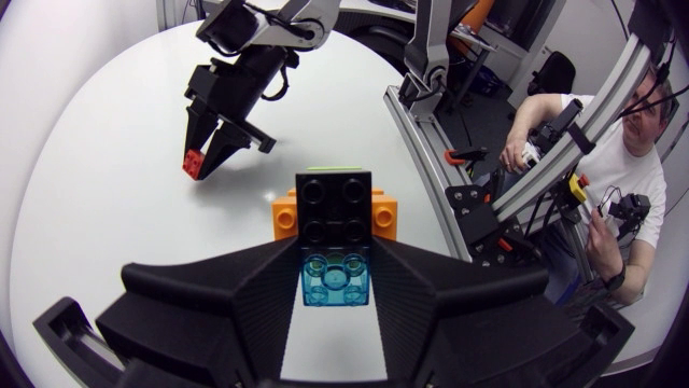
Given 7 inches, is the spot at <178, 196> nearer the camera than that?
no
What's the range from the camera to the spot at <419, 179>? Give it in inches. Reply in plain English.
I'd say 16 inches.
Which is further into the scene, the spot at <429, 235> or the black brick near <335, 205>? Reply in plain English.
It would be the spot at <429, 235>.
Give me the depth of the translucent blue brick near <335, 276>. Give it in inches. Reply in plain English.
Roughly 4 inches from the viewpoint.
For the spot at <378, 132> and the spot at <350, 275>, which is farther from the camera? Reply in plain English.
That would be the spot at <378, 132>.
